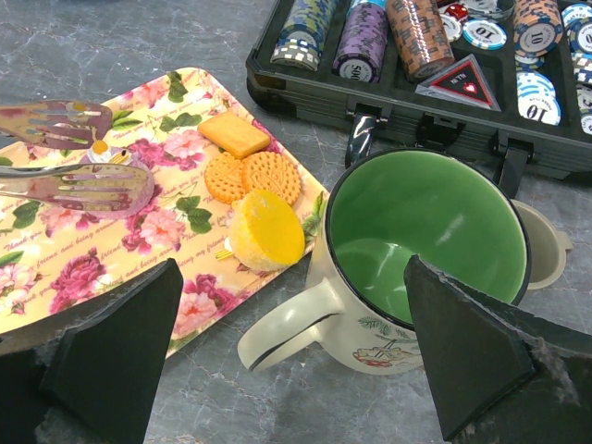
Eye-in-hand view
[request] If the robot grabbed the green-lined mug located at (x=414, y=203) when it meant to grab the yellow treat located at (x=267, y=233), did it err to the right or left?
[reply] right
[request] Which is horizontally closer to the left edge of the image, the yellow biscuit located at (x=270, y=173) or the green-lined mug located at (x=414, y=203)?
[reply] the yellow biscuit
